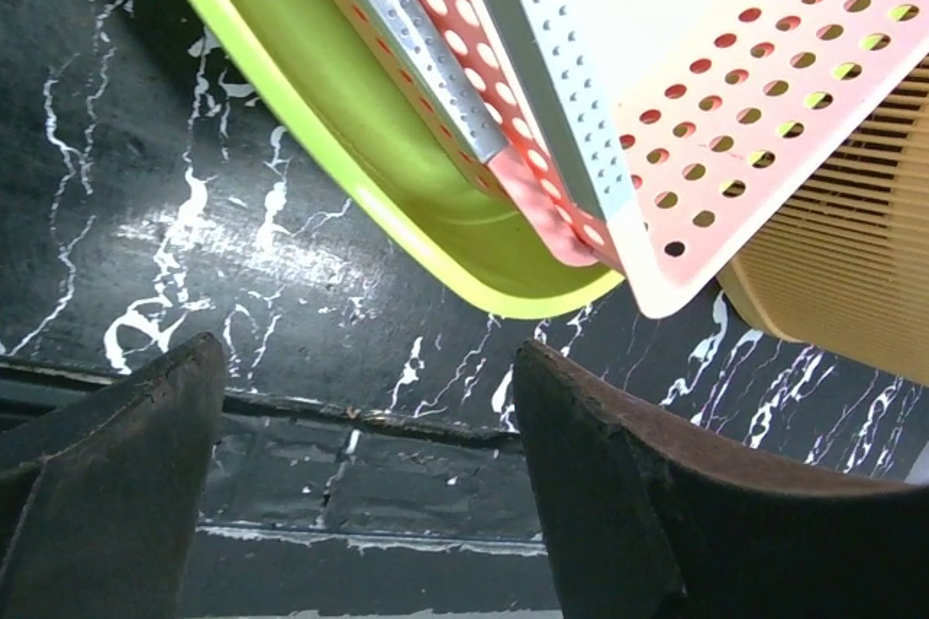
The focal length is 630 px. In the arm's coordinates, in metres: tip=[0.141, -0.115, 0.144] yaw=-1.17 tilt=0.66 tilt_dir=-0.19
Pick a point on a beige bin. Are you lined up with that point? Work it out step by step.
Beige bin: at (863, 277)
Going straight down, the gripper lands at: (244, 222)
Offset right in the picture ~ 0.277 m
Offset up in the picture ~ -0.033 m
Picture right, in the arm's axes = (cos(yaw), sin(yaw)) = (cos(-1.17), sin(-1.17)) = (0.390, -0.921)
Picture up, in the arm's axes = (-sin(yaw), cos(yaw)) = (0.921, 0.390)
Move = offset right * picture right + offset up * picture up = 0.277 * (0.390, -0.921) + (-0.033) * (0.921, 0.390) = (0.078, -0.268) m
Goal = tip + move = (0.141, -0.115) + (0.078, -0.268) = (0.219, -0.383) m
Length of the move = sqrt(0.078**2 + (-0.268)**2) = 0.279 m
Lined up (within 0.02 m)? 0.279 >= 0.02, so no
